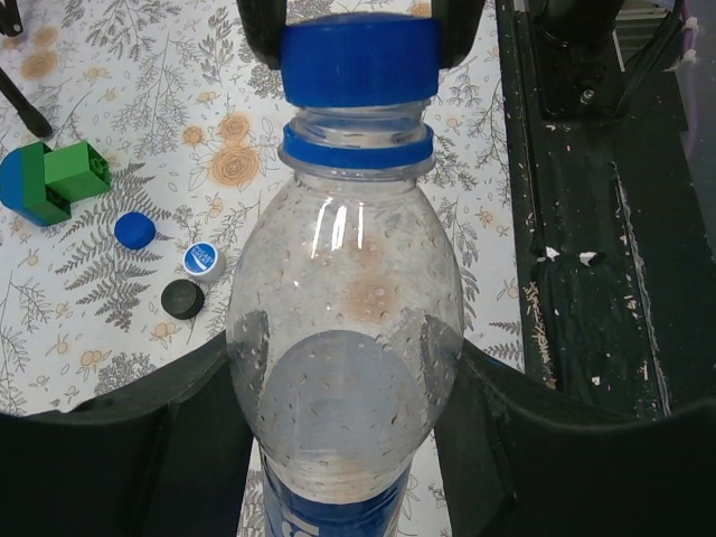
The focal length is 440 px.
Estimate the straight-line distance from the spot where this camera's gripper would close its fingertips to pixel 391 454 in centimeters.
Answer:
5.4

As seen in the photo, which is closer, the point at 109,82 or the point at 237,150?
the point at 237,150

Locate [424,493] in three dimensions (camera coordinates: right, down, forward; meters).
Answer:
(0.048, 0.142, 0.280)

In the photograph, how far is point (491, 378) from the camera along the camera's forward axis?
0.297ft

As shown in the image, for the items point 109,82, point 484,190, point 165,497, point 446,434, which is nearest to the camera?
point 165,497

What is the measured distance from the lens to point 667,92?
0.374 metres

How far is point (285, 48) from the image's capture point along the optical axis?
2.97 inches

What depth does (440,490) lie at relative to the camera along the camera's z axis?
28.1 centimetres

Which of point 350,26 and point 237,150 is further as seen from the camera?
point 237,150

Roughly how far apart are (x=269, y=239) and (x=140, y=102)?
0.411 m

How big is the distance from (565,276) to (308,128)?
11.92 inches

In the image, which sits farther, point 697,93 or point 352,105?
point 697,93

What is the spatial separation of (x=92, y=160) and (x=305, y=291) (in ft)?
1.202

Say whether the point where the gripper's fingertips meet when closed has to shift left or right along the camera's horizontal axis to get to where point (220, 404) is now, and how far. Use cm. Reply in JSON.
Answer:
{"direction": "left", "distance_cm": 2.7}

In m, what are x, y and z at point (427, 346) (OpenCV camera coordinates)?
(0.017, 0.016, 0.096)

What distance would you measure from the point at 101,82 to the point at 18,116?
0.087 metres

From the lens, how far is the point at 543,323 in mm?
322

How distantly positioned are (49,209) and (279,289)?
366 mm

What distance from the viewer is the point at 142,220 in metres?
0.361

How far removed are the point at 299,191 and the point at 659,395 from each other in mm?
313

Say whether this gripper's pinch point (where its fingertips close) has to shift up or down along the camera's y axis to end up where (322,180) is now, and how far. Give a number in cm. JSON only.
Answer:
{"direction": "up", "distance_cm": 3.6}

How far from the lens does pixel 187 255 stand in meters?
0.340

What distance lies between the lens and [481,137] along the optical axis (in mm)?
374

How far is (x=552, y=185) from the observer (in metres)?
0.357

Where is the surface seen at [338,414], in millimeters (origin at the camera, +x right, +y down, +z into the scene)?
(-2, 30, 94)

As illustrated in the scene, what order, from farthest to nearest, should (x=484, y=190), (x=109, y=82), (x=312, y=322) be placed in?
1. (x=109, y=82)
2. (x=484, y=190)
3. (x=312, y=322)

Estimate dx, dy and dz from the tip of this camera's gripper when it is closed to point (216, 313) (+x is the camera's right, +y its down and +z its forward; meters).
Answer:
(-0.101, 0.014, 0.188)
